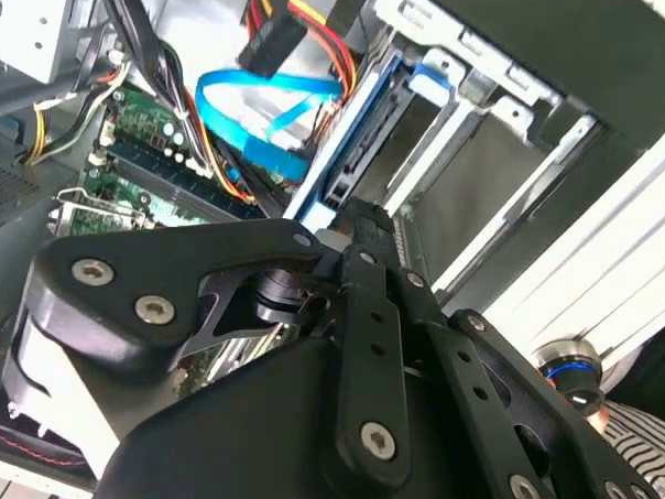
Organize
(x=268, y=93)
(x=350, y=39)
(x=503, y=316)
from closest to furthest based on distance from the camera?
(x=350, y=39) < (x=268, y=93) < (x=503, y=316)

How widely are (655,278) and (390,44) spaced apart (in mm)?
361

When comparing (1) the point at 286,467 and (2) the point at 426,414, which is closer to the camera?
(1) the point at 286,467

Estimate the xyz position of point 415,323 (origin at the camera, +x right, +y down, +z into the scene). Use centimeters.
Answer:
(2.0, 1.8, 10.7)

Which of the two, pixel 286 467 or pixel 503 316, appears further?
pixel 503 316

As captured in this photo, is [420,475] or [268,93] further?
[268,93]

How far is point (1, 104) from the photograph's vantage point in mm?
208

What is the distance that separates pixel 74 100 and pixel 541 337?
47.2 centimetres

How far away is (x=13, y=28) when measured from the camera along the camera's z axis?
0.169 m

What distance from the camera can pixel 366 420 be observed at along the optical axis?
0.065m

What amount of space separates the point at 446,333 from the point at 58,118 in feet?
1.188

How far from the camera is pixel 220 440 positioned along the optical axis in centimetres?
6.0

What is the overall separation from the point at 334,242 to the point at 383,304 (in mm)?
38

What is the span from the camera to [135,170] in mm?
332

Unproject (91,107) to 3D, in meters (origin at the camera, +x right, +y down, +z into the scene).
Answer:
(-0.180, -0.106, 0.325)

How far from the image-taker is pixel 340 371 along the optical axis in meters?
0.073

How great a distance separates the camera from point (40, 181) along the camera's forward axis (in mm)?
339

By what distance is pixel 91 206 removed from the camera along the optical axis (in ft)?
1.157

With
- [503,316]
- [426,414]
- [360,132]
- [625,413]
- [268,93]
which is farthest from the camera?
[625,413]

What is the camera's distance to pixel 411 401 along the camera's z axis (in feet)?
0.275

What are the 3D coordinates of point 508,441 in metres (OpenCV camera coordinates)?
(0.031, 0.033, 0.075)

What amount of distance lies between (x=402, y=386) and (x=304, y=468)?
23mm

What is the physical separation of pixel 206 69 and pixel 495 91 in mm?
232
